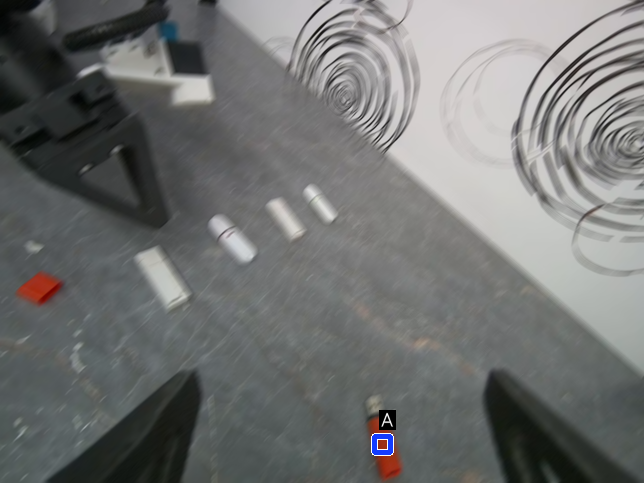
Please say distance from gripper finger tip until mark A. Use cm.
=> Approx. 19.5 centimetres.
